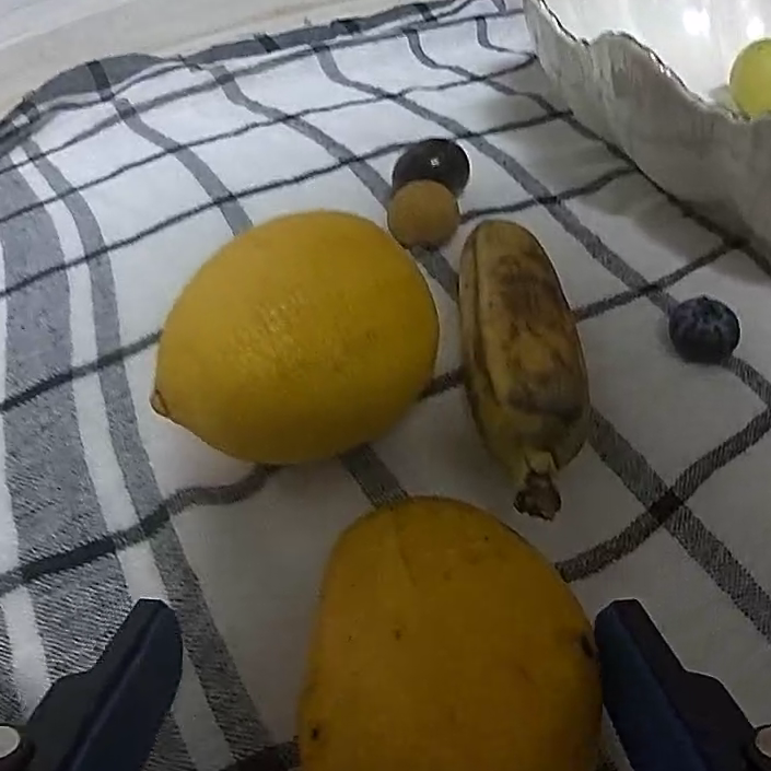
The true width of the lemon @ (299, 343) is 0.05 m.
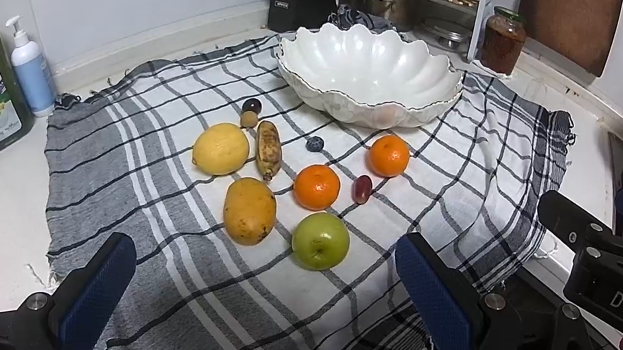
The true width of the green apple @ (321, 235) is 0.05 m.
